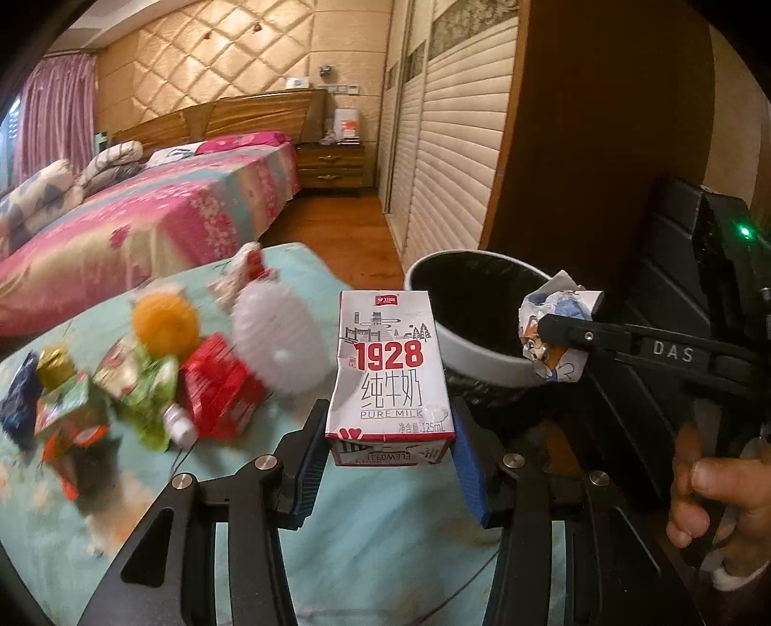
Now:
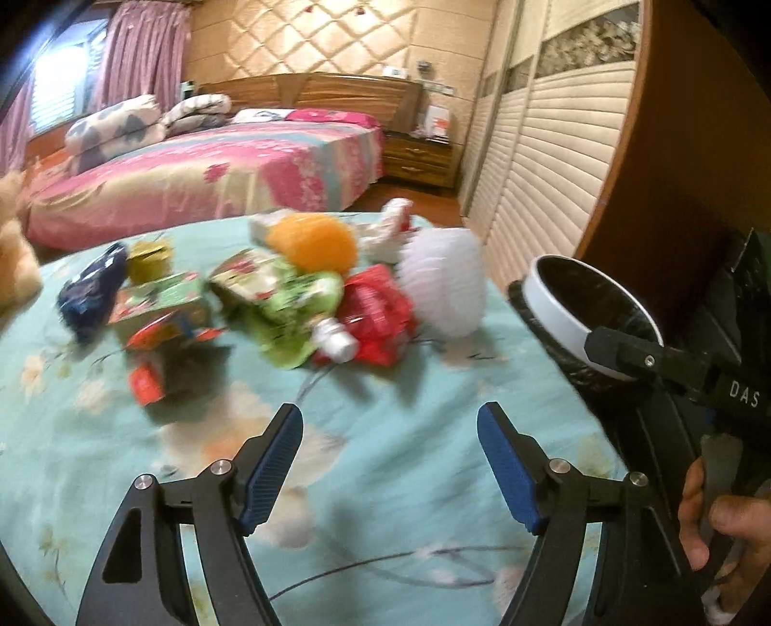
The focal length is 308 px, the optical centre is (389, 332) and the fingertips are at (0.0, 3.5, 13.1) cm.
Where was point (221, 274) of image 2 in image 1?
[99, 372]
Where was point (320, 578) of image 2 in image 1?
out of view
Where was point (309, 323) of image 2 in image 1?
[161, 411]
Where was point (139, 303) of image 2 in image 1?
[51, 410]
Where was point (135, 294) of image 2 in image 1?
[48, 401]
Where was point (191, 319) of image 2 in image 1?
[85, 420]
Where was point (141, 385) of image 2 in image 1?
[66, 485]
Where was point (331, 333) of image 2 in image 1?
[173, 422]
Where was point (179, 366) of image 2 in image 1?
[83, 466]
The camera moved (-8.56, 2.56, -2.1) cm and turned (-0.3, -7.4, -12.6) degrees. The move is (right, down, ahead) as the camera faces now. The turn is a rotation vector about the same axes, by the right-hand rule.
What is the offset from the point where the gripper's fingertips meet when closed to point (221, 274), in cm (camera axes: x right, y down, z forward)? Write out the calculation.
Match in image 1: (99, 372)
Lens distortion: too large to triangulate
Estimated depth ≈ 21.3 cm
Right of the camera ≈ -13.2 cm
Down from the camera ≈ -4.6 cm
Offset = (right, down, depth) - fingertips = (-13.2, -4.6, 21.3) - (0.0, 3.5, 13.1) = (-13.2, -8.1, 8.2) cm
Is that point where the fingertips would close? no
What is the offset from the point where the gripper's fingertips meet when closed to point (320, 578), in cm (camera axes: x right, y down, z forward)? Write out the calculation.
Match in image 1: out of view, so can't triangulate
Estimated depth ≈ 11.5 cm
Right of the camera ≈ -3.5 cm
Down from the camera ≈ 12.4 cm
Offset = (right, down, depth) - fingertips = (-3.5, 12.4, 11.5) - (0.0, 3.5, 13.1) = (-3.5, 8.9, -1.6) cm
Is that point where the fingertips would close? no
